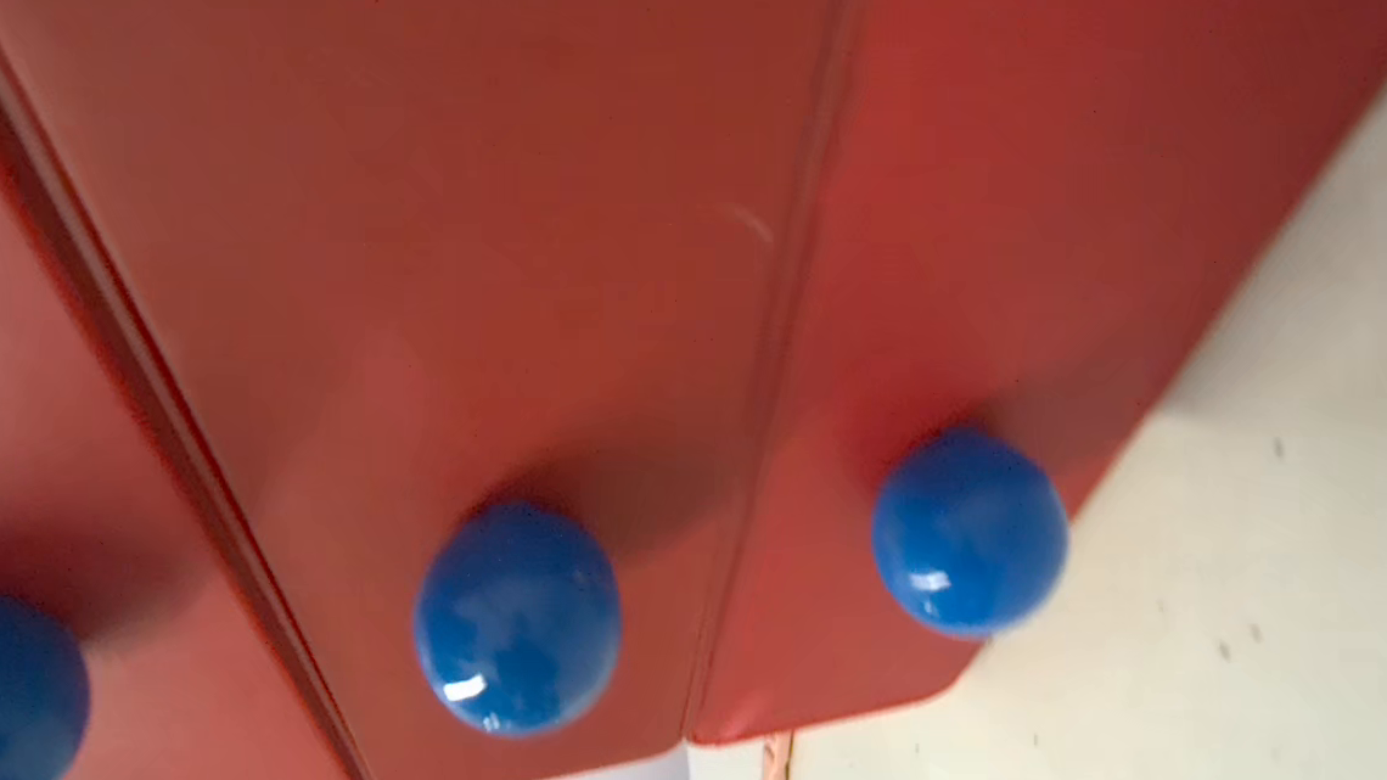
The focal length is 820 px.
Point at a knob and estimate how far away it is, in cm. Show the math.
Position in the image: (520, 615)
Edge pixels: (428, 573), (612, 671)
Size in pixels = √((612 − 428)² + (671 − 573)²) = 208 px
True size ≈ 2.9 cm
Depth = focal length × true size ÷ size in pixels = 820 × 2.9 ÷ 208 = 11.4 cm
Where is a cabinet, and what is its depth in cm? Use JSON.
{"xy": [392, 155], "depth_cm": 7.7}
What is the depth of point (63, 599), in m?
0.115
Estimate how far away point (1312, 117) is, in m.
0.097
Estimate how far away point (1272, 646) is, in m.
0.126
